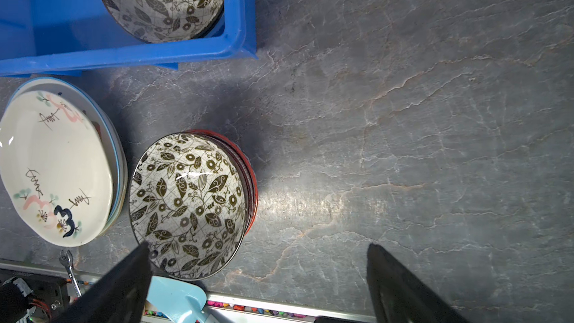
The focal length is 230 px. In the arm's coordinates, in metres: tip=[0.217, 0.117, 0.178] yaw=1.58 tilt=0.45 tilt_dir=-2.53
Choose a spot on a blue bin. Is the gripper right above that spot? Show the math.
Blue bin: pixel (0, 33)
Where the gripper would land: (295, 161)
Gap right in the image ~ -0.384 m
Gap up in the image ~ 0.148 m
Image right, in the arm's axes = (cos(yaw), sin(yaw)) = (cos(1.58), sin(1.58)) = (-0.009, 1.000)
Image up, in the arm's axes = (-sin(yaw), cos(yaw)) = (-1.000, -0.009)
Move = gap right * image right + gap up * image up = -0.384 * (-0.009, 1.000) + 0.148 * (-1.000, -0.009) = (-0.145, -0.385) m
New position = tip + move = (0.217, 0.117) + (-0.145, -0.385) = (0.072, -0.268) m
Distance to move = sqrt((-0.145)**2 + (-0.385)**2) = 0.411 m
Lined up (within 0.02 m)? 0.411 >= 0.02, so no
